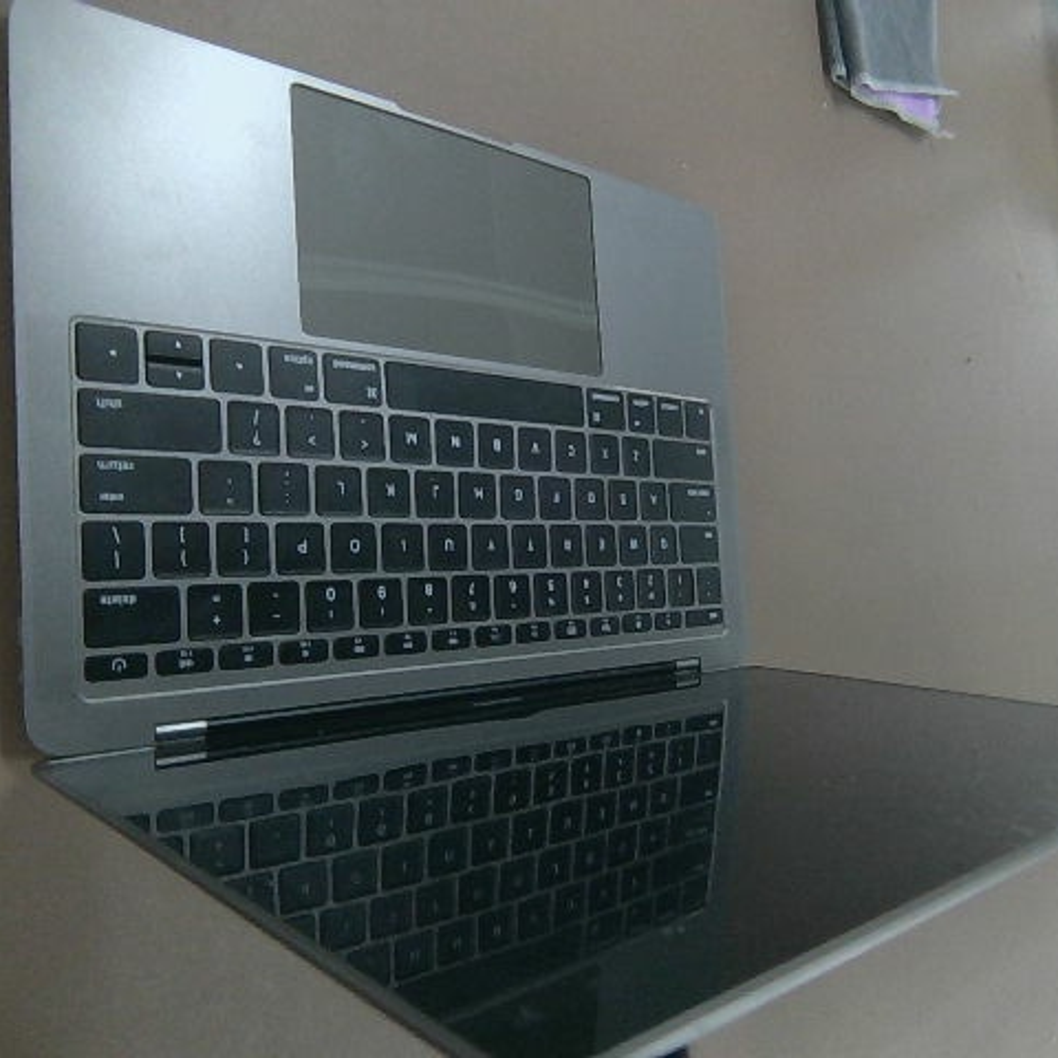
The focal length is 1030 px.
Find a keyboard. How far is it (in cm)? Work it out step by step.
Pixel: (289, 505)
Edge pixels: (393, 360), (403, 657)
Size in pixels = √((403 − 393)² + (657 − 360)²) = 297 px
True size ≈ 10.3 cm
Depth = focal length × true size ÷ size in pixels = 1030 × 10.3 ÷ 297 = 35.7 cm
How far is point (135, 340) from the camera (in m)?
0.297
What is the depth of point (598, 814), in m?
0.226
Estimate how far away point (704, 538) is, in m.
0.459
